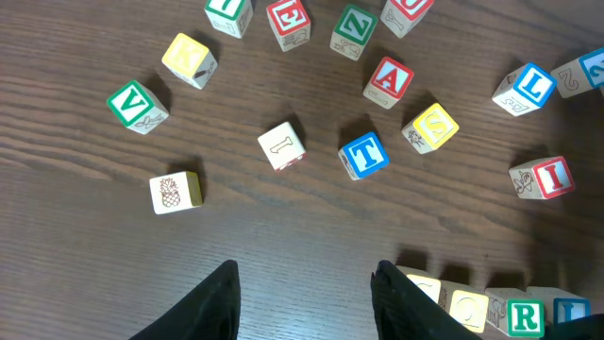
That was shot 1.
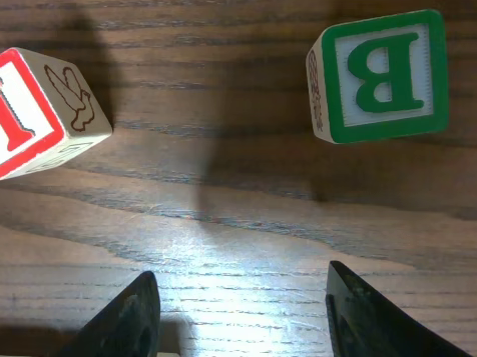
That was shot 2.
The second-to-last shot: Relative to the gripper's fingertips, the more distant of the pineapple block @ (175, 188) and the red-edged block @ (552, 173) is the red-edged block.
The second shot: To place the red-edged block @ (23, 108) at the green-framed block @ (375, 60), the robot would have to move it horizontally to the right in the image.
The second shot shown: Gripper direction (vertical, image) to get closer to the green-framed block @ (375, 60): up.
